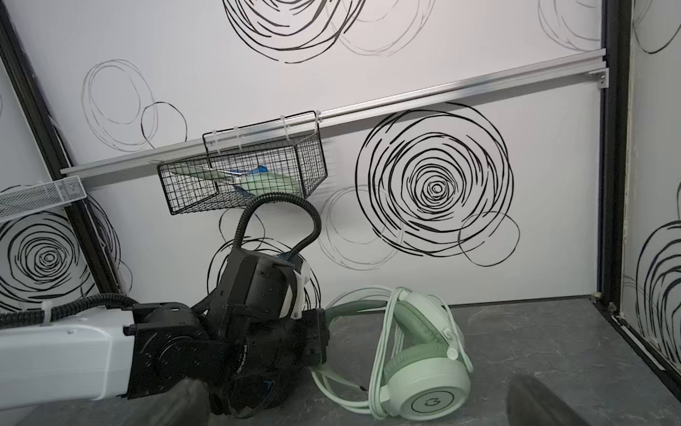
### Depth to point (261, 371), please.
35.4 cm

### Depth of point (261, 23) from the viewer?
64.8 cm

### When you look at this photo, can you tell me which of the two, point (451, 143) or point (73, 235), is positioned farther away from the camera that took it?
point (73, 235)

### Estimate the distance from the camera to point (310, 83).
65.9 cm

### What's the 3D distance point (451, 143) to point (73, 235)?
95.7 cm

### Which sits further from the lens, point (271, 321) or point (606, 162)?
point (606, 162)

